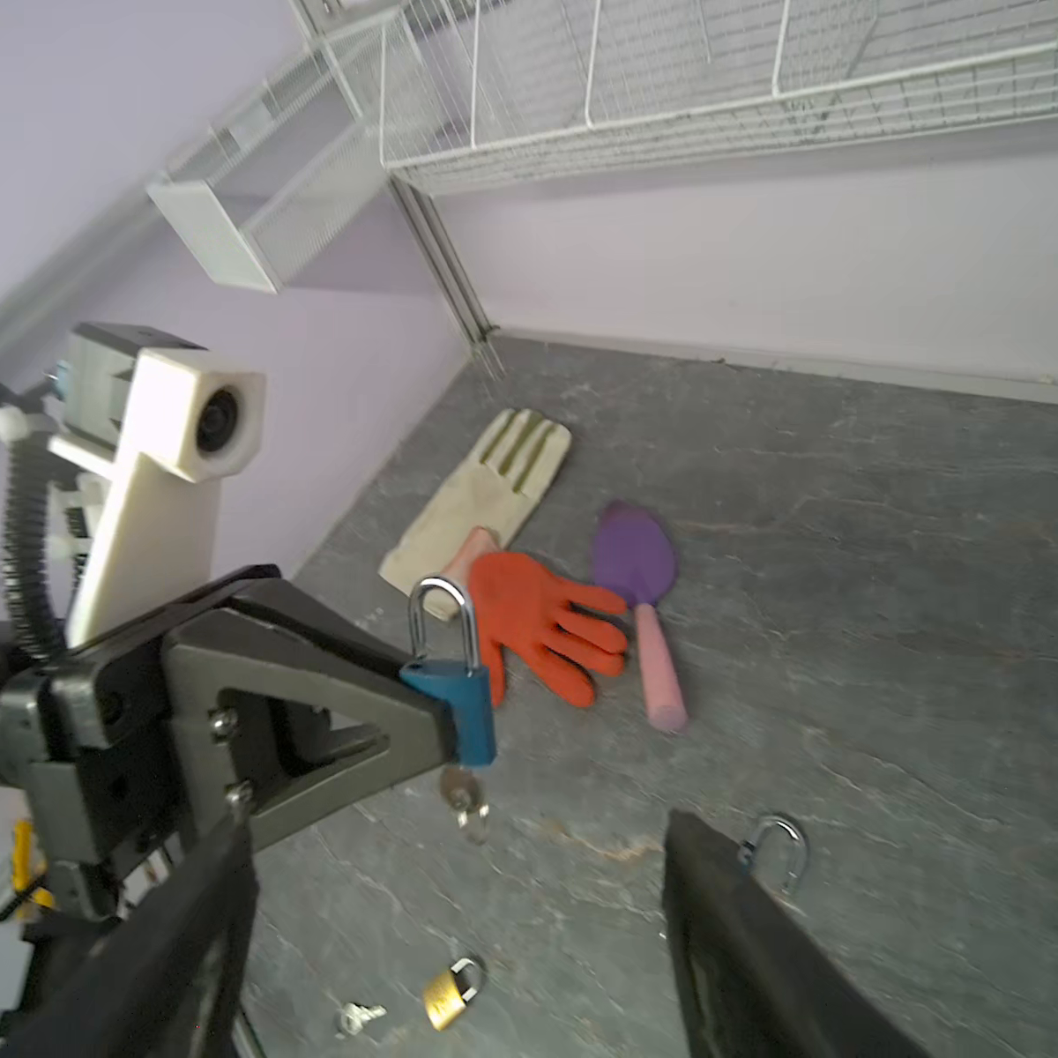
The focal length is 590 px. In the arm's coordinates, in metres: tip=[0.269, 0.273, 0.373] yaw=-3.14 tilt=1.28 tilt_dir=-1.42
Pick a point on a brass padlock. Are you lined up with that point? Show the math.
Brass padlock: at (449, 998)
Spot straight below the gripper: (741, 1043)
Gap right in the image ~ -0.176 m
Gap up in the image ~ 0.027 m
Image right, in the arm's axes = (cos(yaw), sin(yaw)) = (cos(-3.14), sin(-3.14)) = (-1.000, -0.002)
Image up, in the arm's axes = (-sin(yaw), cos(yaw)) = (0.002, -1.000)
Move = gap right * image right + gap up * image up = -0.176 * (-1.000, -0.002) + 0.027 * (0.002, -1.000) = (0.176, -0.027) m
Target = tip + move = (0.269, 0.273) + (0.176, -0.027) = (0.445, 0.246) m
Distance to move = sqrt(0.176**2 + (-0.027)**2) = 0.178 m
Lined up (within 0.02 m)? 0.178 >= 0.02, so no
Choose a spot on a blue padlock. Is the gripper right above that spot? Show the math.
Blue padlock: at (466, 707)
Spot straight below the gripper: (741, 1043)
Gap right in the image ~ -0.015 m
Gap up in the image ~ 0.044 m
Image right, in the arm's axes = (cos(yaw), sin(yaw)) = (cos(-3.14), sin(-3.14)) = (-1.000, -0.002)
Image up, in the arm's axes = (-sin(yaw), cos(yaw)) = (0.002, -1.000)
Move = gap right * image right + gap up * image up = -0.015 * (-1.000, -0.002) + 0.044 * (0.002, -1.000) = (0.015, -0.044) m
Target = tip + move = (0.269, 0.273) + (0.015, -0.044) = (0.284, 0.229) m
Distance to move = sqrt(0.015**2 + (-0.044)**2) = 0.046 m
Lined up (within 0.02 m)? 0.046 >= 0.02, so no
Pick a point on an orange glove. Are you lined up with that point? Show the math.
Orange glove: at (537, 632)
Spot straight below the gripper: (741, 1043)
Gap right in the image ~ -0.081 m
Gap up in the image ~ 0.258 m
Image right, in the arm's axes = (cos(yaw), sin(yaw)) = (cos(-3.14), sin(-3.14)) = (-1.000, -0.002)
Image up, in the arm's axes = (-sin(yaw), cos(yaw)) = (0.002, -1.000)
Move = gap right * image right + gap up * image up = -0.081 * (-1.000, -0.002) + 0.258 * (0.002, -1.000) = (0.082, -0.258) m
Target = tip + move = (0.269, 0.273) + (0.082, -0.258) = (0.351, 0.015) m
Distance to move = sqrt(0.082**2 + (-0.258)**2) = 0.271 m
Lined up (within 0.02 m)? 0.271 >= 0.02, so no
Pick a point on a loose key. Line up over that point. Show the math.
Loose key: at (361, 1016)
Spot straight below the gripper: (741, 1043)
Gap right in the image ~ -0.251 m
Gap up in the image ~ 0.023 m
Image right, in the arm's axes = (cos(yaw), sin(yaw)) = (cos(-3.14), sin(-3.14)) = (-1.000, -0.002)
Image up, in the arm's axes = (-sin(yaw), cos(yaw)) = (0.002, -1.000)
Move = gap right * image right + gap up * image up = -0.251 * (-1.000, -0.002) + 0.023 * (0.002, -1.000) = (0.251, -0.022) m
Target = tip + move = (0.269, 0.273) + (0.251, -0.022) = (0.520, 0.251) m
Distance to move = sqrt(0.251**2 + (-0.022)**2) = 0.252 m
Lined up to begin with (within 0.02 m)? 0.252 >= 0.02, so no
